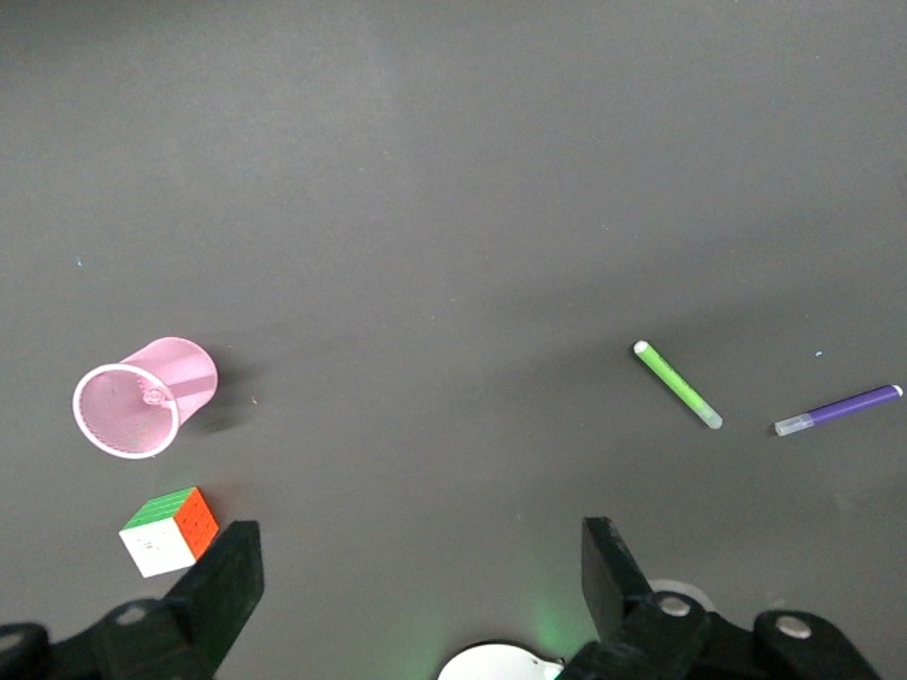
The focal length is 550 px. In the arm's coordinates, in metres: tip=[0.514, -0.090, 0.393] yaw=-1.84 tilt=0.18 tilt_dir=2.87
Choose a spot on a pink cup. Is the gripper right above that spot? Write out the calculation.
Pink cup: pixel (183, 373)
Where the gripper would land: (446, 302)
Gap right in the picture ≈ -0.246 m
Gap up in the picture ≈ -0.052 m
Picture right, in the arm's axes = (cos(yaw), sin(yaw)) = (cos(-1.84), sin(-1.84)) = (-0.266, -0.964)
Picture up, in the arm's axes = (-sin(yaw), cos(yaw)) = (0.964, -0.266)
Move = gap right × picture right + gap up × picture up = -0.246 × (-0.266, -0.964) + (-0.052) × (0.964, -0.266) = (0.015, 0.251) m
New position = tip + move = (0.514, -0.090) + (0.015, 0.251) = (0.529, 0.161) m
Length of the move = √(0.015² + 0.251²) = 0.251 m
Lined up (within 0.02 m)? 0.251 ≥ 0.02, so no
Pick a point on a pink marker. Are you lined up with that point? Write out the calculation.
Pink marker: pixel (149, 397)
Where the gripper would land: (446, 302)
Gap right in the picture ≈ -0.250 m
Gap up in the picture ≈ -0.056 m
Picture right, in the arm's axes = (cos(yaw), sin(yaw)) = (cos(-1.84), sin(-1.84)) = (-0.266, -0.964)
Picture up, in the arm's axes = (-sin(yaw), cos(yaw)) = (0.964, -0.266)
Move = gap right × picture right + gap up × picture up = -0.250 × (-0.266, -0.964) + (-0.056) × (0.964, -0.266) = (0.013, 0.256) m
New position = tip + move = (0.514, -0.090) + (0.013, 0.256) = (0.527, 0.166) m
Length of the move = √(0.013² + 0.256²) = 0.256 m
Lined up (within 0.02 m)? 0.256 ≥ 0.02, so no
